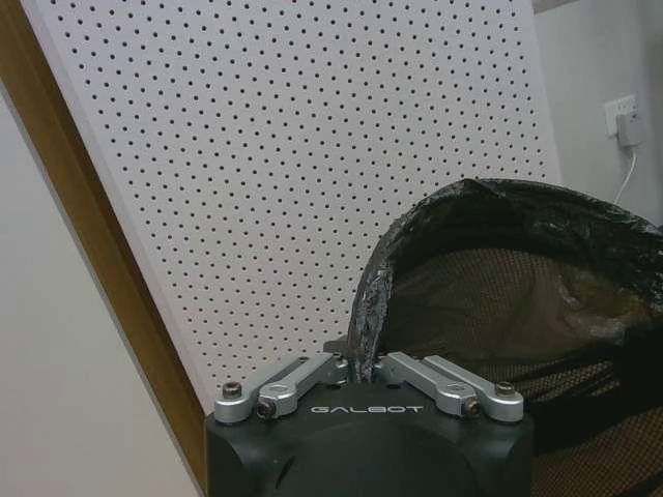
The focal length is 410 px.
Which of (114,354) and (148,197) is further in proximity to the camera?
(114,354)

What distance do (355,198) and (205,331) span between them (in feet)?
0.805

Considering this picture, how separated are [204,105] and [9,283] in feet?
1.092

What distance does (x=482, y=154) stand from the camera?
49.1cm

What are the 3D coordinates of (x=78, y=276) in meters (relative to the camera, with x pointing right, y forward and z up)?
(-0.320, 0.507, -0.027)

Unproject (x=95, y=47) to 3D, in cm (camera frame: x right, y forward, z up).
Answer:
(-24.8, 42.1, 21.7)

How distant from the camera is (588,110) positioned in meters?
1.031

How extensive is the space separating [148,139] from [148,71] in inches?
2.75

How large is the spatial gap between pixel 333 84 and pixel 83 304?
41.2 cm

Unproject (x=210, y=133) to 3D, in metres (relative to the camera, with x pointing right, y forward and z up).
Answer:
(-0.136, 0.452, 0.136)

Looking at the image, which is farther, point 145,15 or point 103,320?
point 103,320

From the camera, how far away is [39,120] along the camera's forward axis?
48.8 cm

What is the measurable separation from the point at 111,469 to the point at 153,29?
22.63 inches

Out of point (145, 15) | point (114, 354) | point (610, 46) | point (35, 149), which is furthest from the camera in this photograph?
point (610, 46)

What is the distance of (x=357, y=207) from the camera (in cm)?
48.8

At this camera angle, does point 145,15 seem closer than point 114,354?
Yes

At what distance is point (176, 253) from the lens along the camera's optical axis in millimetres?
476

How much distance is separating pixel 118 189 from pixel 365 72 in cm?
30.7

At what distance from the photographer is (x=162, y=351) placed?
588 millimetres

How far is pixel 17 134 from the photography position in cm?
46.4

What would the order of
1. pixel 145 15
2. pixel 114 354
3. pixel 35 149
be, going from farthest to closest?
1. pixel 114 354
2. pixel 35 149
3. pixel 145 15

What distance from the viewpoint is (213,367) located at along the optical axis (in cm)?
51.0

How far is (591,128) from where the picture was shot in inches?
41.07
